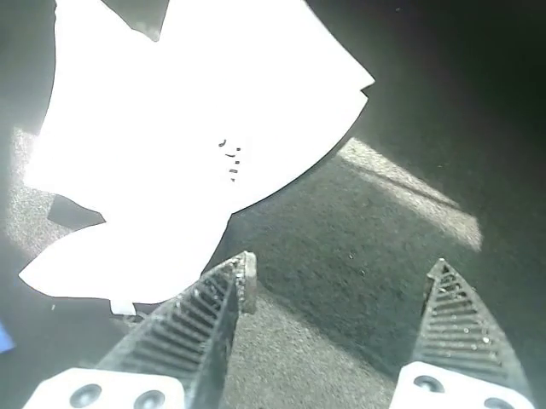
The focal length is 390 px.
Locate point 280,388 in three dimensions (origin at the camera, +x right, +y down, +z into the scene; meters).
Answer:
(0.007, 0.121, 0.248)

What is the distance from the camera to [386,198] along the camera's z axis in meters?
0.27

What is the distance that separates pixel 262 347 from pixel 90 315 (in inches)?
4.62

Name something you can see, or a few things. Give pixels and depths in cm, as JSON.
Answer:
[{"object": "dark felt-like table", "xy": [366, 222], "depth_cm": 26.2}, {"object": "white shirt", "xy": [196, 144], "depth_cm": 27.8}]

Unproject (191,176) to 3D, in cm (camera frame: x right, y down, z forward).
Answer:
(-5.5, -1.6, 27.4)

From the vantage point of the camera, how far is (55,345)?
0.853 feet

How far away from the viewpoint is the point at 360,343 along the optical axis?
250mm

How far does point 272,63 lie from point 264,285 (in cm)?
15.8

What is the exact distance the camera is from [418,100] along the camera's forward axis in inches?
10.94

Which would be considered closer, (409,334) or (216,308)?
(216,308)

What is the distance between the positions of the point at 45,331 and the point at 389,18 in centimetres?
33.0

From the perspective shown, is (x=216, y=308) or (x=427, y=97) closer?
(x=216, y=308)

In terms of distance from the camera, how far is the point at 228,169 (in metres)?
0.27

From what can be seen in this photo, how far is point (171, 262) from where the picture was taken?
26.4 centimetres

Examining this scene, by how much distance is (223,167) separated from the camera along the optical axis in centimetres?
27.4

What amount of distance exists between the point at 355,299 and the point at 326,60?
0.552ft

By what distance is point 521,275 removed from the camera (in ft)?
0.83
